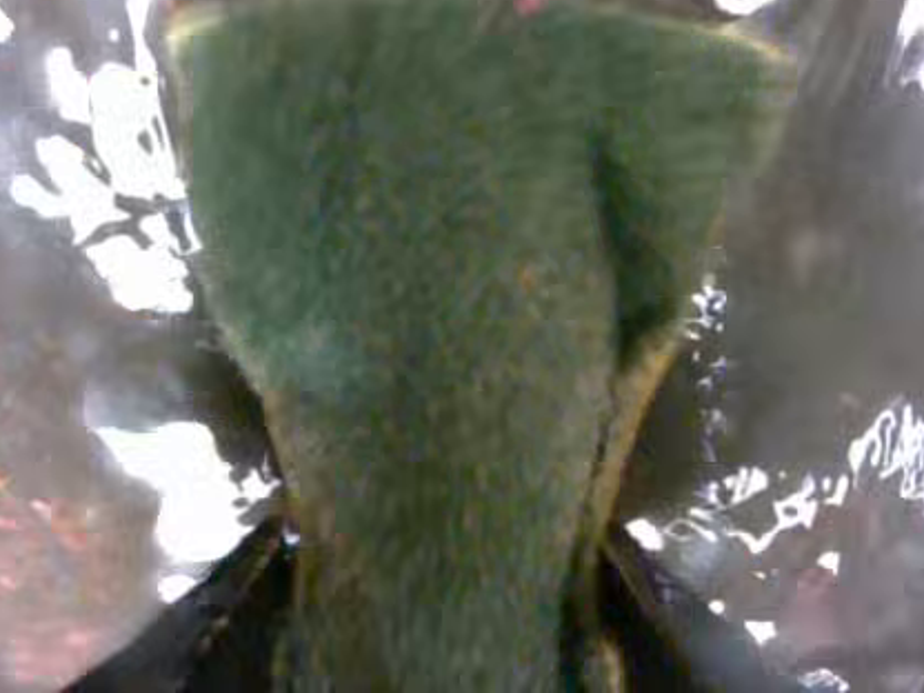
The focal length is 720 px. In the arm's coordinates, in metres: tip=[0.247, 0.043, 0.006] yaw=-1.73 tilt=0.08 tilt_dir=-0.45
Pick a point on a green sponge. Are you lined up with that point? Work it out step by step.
Green sponge: pixel (443, 247)
Spot straight below the gripper: (434, 554)
Error right in the image ≈ 0.000 m
Error up in the image ≈ 0.043 m
Image right, in the arm's axes = (cos(yaw), sin(yaw)) = (cos(-1.73), sin(-1.73)) = (-0.159, -0.987)
Image up, in the arm's axes = (-sin(yaw), cos(yaw)) = (0.987, -0.159)
Move = error right · image right + error up · image up = 0.000 · (-0.159, -0.987) + 0.043 · (0.987, -0.159) = (0.042, -0.007) m
Target = tip + move = (0.247, 0.043) + (0.042, -0.007) = (0.289, 0.036) m
Length of the move = √(0.042² + (-0.007)²) = 0.043 m
Lined up (within 0.02 m)? 0.043 ≥ 0.02, so no
